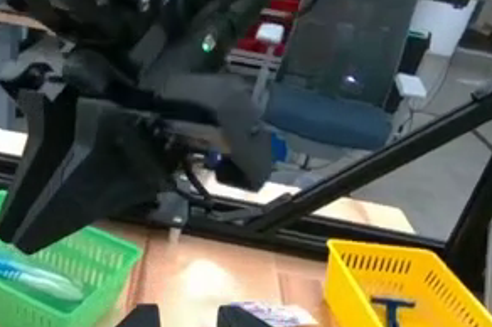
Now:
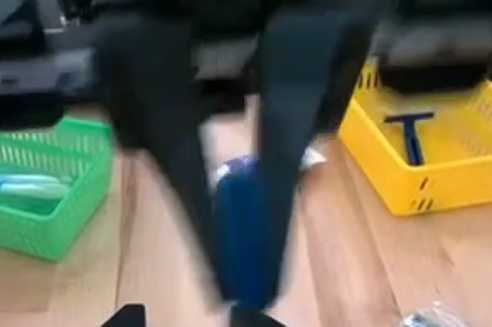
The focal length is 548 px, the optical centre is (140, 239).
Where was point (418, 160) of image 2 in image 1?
out of view
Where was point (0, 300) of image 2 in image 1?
out of view
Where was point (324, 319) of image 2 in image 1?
out of view
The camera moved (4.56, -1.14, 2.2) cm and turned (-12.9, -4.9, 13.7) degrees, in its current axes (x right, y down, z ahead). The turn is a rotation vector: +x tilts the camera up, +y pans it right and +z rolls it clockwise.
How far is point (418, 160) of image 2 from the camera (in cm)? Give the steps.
Same point in image 1: out of view, so can't triangulate
Depth ≈ 43.9 cm
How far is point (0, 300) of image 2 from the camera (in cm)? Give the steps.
Same point in image 1: out of view, so can't triangulate
Depth ≈ 38.1 cm
